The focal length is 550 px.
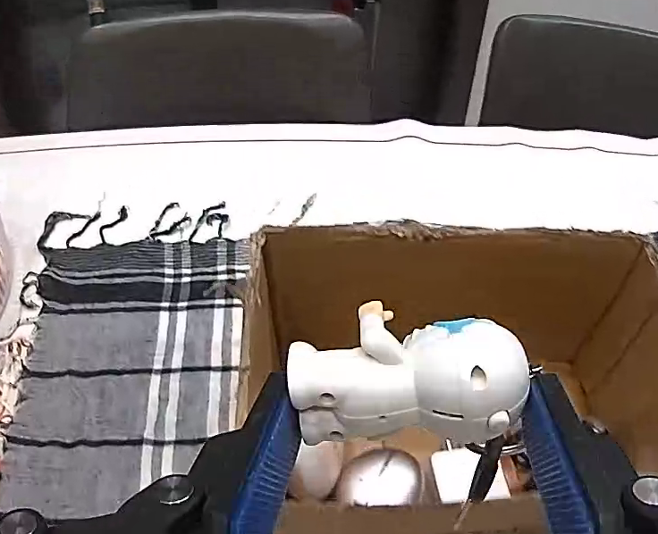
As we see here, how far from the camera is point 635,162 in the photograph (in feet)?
1.955

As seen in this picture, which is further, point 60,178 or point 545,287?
point 60,178

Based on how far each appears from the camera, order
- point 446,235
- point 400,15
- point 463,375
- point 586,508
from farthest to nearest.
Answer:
point 400,15
point 446,235
point 463,375
point 586,508

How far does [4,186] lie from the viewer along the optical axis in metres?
0.555

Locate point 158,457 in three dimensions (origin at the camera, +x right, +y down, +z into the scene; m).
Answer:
(-0.123, 0.133, 0.359)

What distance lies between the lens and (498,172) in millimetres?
573

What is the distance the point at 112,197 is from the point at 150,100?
5.94 inches

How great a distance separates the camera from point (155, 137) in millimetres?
611

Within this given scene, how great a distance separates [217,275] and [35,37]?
1459mm

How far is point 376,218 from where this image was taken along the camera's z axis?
20.52 inches

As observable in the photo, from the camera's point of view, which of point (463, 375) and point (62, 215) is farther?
point (62, 215)

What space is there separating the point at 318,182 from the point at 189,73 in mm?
218

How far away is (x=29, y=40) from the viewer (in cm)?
143.9

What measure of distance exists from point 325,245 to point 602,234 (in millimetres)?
159

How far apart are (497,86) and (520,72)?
3.7 centimetres

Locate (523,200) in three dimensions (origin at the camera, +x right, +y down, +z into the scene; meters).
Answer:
(0.201, -0.069, 0.542)

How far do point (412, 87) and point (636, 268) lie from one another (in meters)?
1.582

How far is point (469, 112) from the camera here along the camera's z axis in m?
1.552

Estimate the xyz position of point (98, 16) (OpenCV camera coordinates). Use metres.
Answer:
(-0.696, -0.711, 1.388)

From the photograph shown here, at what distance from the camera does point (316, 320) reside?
1.140ft

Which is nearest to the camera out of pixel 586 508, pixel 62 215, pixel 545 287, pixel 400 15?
pixel 586 508

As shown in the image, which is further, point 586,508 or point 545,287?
point 545,287

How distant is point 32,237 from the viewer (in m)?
0.502
